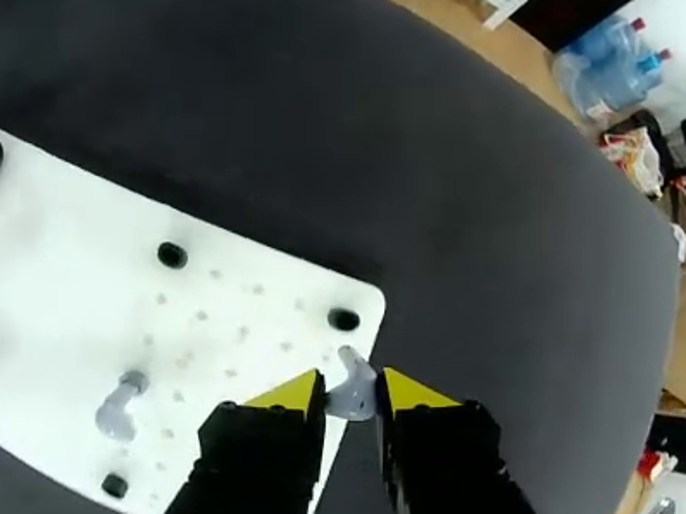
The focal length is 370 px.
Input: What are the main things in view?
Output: White board, small grey pieces, gripper, dark tabletop, water jugs
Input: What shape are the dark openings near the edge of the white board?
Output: Rounded ovals
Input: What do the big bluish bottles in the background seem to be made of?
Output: They seem to be made of clear, blue-tinted plastic.
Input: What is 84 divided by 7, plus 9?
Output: 21
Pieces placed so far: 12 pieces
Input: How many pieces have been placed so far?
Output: 12 pieces have been placed so far.
Input: Estimate depth: the white pegboard at pixel (x=249, y=271). In inches, please.
Output: 6.2
